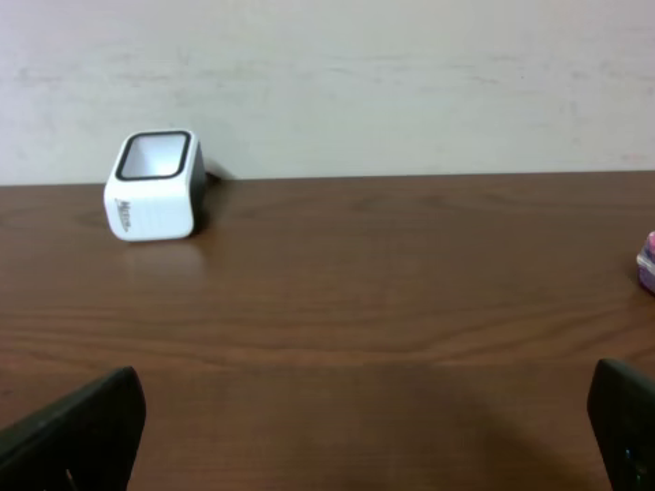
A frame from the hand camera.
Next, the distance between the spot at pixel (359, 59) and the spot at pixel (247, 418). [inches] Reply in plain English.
~16.0 inches
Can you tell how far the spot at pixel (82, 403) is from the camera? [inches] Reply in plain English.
About 3.2 inches.
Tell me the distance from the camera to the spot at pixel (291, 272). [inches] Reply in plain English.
Somewhere near 16.7 inches.
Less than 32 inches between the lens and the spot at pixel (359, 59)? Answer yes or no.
Yes.
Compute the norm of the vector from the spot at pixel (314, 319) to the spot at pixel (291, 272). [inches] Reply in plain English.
Just about 2.9 inches.
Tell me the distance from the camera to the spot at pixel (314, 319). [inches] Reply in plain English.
14.3 inches.
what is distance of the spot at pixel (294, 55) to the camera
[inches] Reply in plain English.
Close to 20.2 inches.
